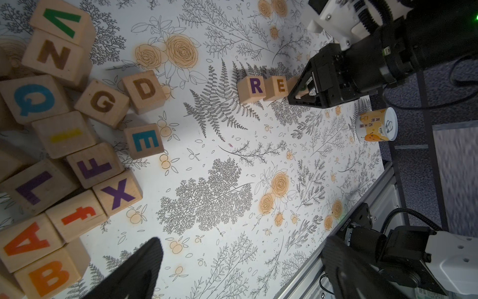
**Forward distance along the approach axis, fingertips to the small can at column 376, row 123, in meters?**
0.313 m.

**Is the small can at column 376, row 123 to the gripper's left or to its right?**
Right.

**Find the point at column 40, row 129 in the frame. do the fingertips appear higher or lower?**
Lower.

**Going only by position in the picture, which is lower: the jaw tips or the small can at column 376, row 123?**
The jaw tips.

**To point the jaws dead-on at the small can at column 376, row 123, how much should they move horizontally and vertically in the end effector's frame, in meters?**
0.317 m right and 0.041 m down.

